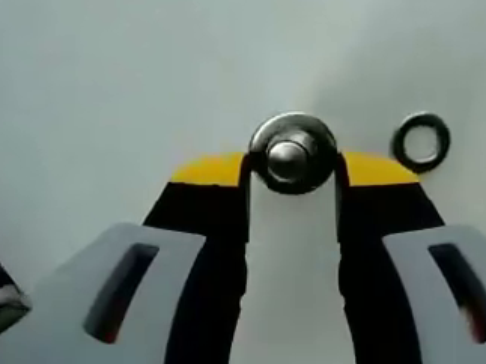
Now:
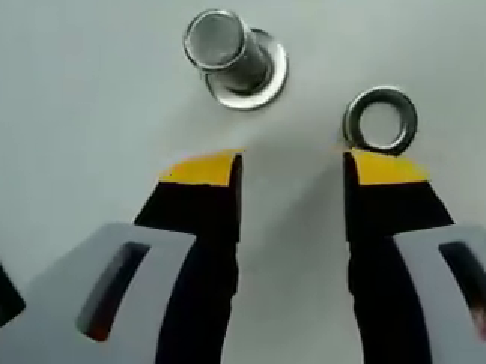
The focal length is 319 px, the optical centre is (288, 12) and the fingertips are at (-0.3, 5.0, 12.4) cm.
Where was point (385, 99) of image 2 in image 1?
[419, 122]
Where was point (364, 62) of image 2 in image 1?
[389, 95]
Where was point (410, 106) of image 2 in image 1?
[441, 123]
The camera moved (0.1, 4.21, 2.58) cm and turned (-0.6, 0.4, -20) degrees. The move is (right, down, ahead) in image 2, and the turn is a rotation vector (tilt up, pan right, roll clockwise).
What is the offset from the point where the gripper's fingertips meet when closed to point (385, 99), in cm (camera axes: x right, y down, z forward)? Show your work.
Match in image 1: (419, 122)
Lens distortion: too large to triangulate
Depth ~ 14.2 cm
Right of the camera ~ 4.6 cm
Down from the camera ~ 4.1 cm
From the fingertips = (right, down, depth) - fingertips = (4.6, 4.1, 14.2) - (-0.3, 5.0, 12.4) = (4.9, -0.9, 1.8) cm
If I closed now, would that point be between the fingertips? no
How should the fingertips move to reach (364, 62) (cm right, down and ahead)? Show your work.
Match in image 1: (389, 95)
Lens distortion: too large to triangulate
Depth ~ 14.8 cm
Right of the camera ~ 3.7 cm
Down from the camera ~ 2.4 cm
From the fingertips = (right, down, depth) - fingertips = (3.7, 2.4, 14.8) - (-0.3, 5.0, 12.4) = (4.0, -2.6, 2.4) cm
If I closed now, would that point be between the fingertips? no
